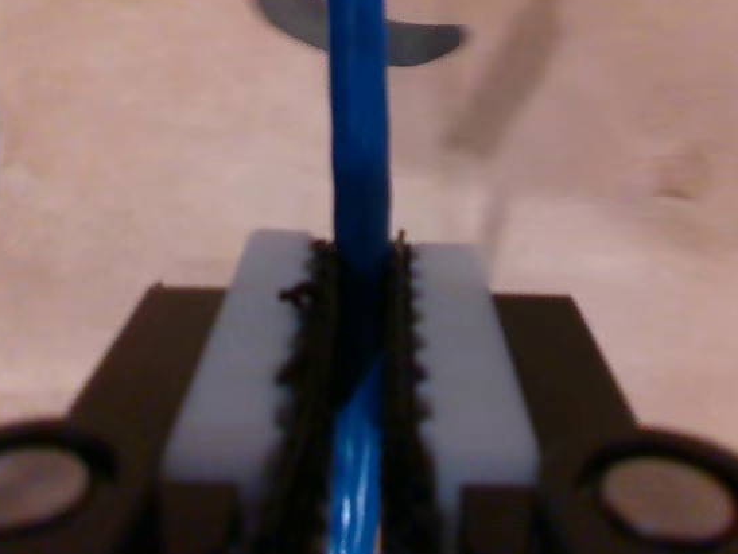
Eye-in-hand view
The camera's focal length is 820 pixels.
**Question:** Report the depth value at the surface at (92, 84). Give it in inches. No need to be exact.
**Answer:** Approximately 10 in.

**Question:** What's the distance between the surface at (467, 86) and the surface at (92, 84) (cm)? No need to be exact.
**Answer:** Approximately 12 cm.

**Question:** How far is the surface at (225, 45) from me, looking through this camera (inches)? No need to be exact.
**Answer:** Approximately 10 in.

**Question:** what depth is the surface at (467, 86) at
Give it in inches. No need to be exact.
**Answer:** Approximately 9 in.

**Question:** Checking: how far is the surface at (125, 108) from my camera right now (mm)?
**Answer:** Approximately 267 mm.

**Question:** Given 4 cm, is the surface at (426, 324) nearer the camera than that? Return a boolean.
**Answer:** False

